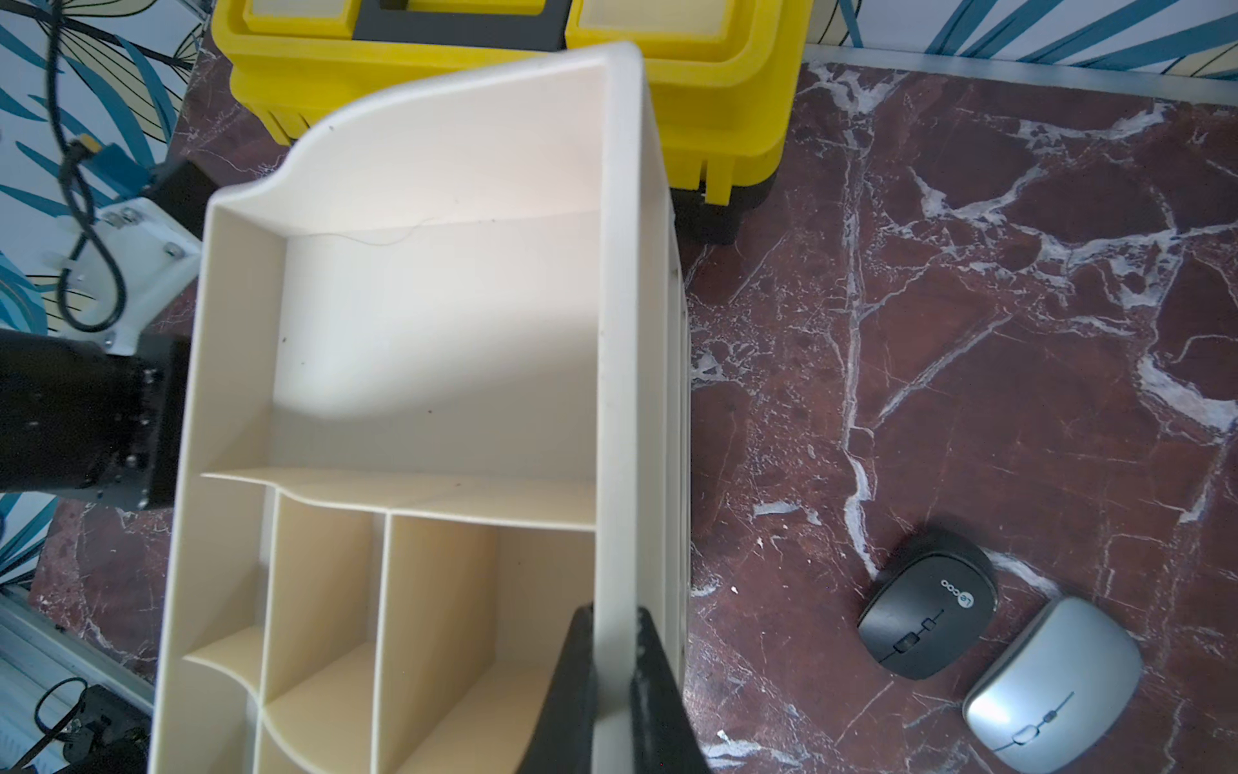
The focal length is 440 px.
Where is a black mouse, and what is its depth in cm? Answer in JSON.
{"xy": [926, 616], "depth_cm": 29.0}
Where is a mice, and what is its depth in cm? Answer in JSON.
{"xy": [1055, 691], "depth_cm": 27.8}
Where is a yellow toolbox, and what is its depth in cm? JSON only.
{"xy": [724, 49], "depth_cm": 19.8}
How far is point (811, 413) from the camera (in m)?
0.341
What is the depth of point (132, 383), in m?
0.175
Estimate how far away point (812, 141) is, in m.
0.359
